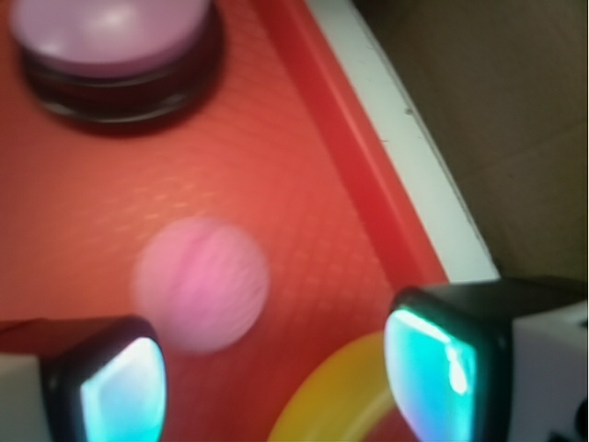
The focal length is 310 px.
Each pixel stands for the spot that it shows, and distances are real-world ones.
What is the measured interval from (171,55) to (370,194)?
0.314ft

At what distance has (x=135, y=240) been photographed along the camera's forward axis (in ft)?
0.38

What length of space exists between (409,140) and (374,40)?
6.2 cm

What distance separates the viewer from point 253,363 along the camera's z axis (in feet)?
0.38

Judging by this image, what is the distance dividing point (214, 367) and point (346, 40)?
172 mm

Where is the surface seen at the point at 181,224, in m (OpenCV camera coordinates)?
(-0.039, 0.000, 0.120)

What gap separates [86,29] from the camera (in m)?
0.09

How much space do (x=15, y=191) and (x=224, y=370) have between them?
10.5cm

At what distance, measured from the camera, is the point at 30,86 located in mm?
115

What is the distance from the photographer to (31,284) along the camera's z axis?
10.3cm

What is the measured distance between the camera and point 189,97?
4.95 inches

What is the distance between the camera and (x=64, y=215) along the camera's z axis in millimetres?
111

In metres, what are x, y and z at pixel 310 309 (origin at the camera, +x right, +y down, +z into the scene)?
(0.013, 0.035, 0.126)

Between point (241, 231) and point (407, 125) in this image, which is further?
point (407, 125)

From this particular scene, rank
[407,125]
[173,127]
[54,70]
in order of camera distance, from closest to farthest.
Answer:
[54,70]
[173,127]
[407,125]

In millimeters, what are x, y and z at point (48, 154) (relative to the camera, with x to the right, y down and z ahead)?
(-91, -28, 113)

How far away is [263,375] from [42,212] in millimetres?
105

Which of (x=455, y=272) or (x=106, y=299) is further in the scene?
(x=455, y=272)

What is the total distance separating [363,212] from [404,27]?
10.4 centimetres

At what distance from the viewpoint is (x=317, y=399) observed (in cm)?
10.5

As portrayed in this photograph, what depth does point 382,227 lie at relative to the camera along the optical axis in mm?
132

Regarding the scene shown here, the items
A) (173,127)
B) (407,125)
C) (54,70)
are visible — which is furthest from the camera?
(407,125)

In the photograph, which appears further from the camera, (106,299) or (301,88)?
(301,88)
